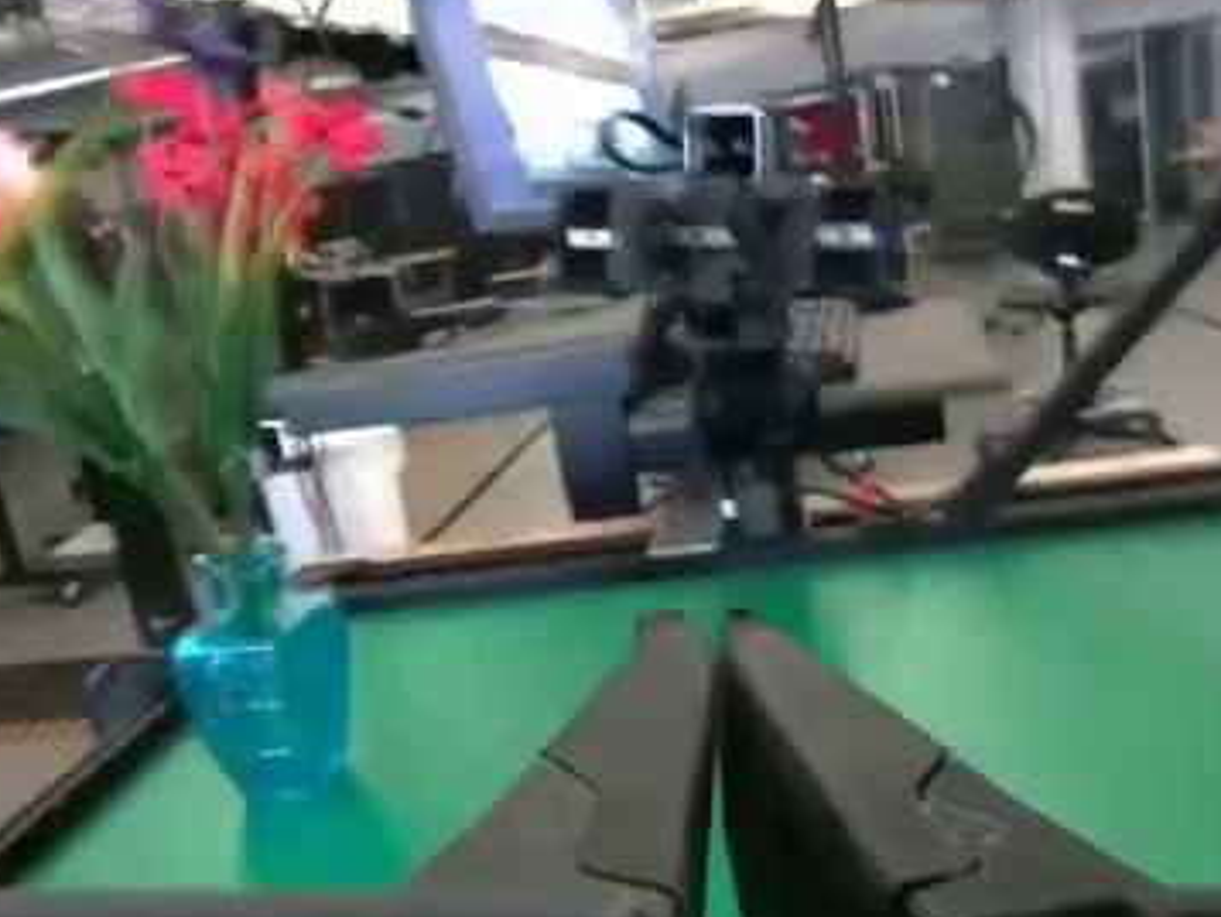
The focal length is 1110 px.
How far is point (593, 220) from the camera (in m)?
0.621
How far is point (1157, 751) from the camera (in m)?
0.473
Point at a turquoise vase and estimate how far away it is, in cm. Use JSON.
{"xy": [265, 648], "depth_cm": 52.7}
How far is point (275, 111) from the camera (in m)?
0.508
